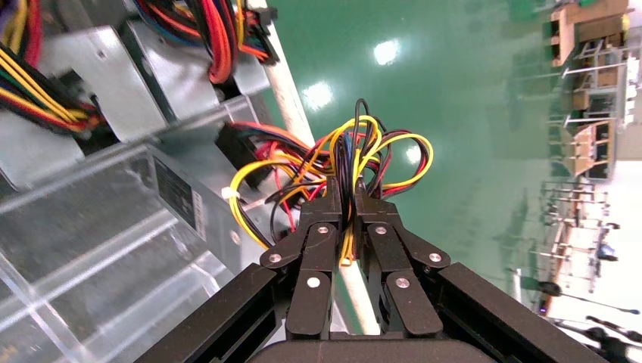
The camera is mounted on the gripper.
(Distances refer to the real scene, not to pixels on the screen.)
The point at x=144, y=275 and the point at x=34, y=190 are 11.8 centimetres apart.
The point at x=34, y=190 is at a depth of 26.2 centimetres.
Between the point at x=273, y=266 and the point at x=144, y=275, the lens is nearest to the point at x=273, y=266.
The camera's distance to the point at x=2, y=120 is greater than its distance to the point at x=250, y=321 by 5.4 centimetres.
